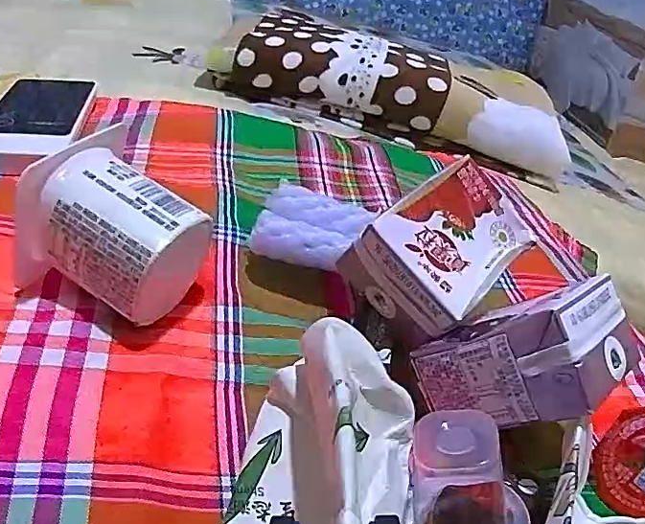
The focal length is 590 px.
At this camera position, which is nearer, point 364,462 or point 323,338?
point 364,462

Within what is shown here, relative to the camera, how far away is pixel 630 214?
84.8 centimetres

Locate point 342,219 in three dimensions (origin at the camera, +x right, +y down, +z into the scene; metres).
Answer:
(0.009, -0.018, 0.256)

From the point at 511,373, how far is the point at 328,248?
0.329 feet

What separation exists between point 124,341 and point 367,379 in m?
0.11

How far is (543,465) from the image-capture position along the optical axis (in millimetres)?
215

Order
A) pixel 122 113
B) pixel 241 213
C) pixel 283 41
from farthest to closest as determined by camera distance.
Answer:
pixel 283 41 → pixel 122 113 → pixel 241 213

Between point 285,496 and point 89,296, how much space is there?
14.0 centimetres

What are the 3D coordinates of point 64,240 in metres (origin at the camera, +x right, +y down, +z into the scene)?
(-0.095, -0.011, 0.206)

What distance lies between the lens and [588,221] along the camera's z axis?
741 millimetres

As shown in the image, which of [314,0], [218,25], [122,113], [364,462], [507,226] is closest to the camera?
[364,462]

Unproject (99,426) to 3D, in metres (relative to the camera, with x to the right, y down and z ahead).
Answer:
(-0.074, 0.052, 0.180)

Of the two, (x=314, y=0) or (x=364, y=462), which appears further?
(x=314, y=0)

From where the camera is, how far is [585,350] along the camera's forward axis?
0.569ft

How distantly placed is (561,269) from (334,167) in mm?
159

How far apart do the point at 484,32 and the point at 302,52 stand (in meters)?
0.89

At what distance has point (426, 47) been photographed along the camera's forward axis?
1362 millimetres

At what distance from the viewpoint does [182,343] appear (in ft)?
0.73

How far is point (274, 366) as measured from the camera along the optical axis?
0.749ft

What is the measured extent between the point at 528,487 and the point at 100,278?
0.587 feet

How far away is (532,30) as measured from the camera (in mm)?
1451

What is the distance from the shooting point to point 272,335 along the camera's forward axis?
24.2cm

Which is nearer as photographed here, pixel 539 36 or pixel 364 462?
pixel 364 462
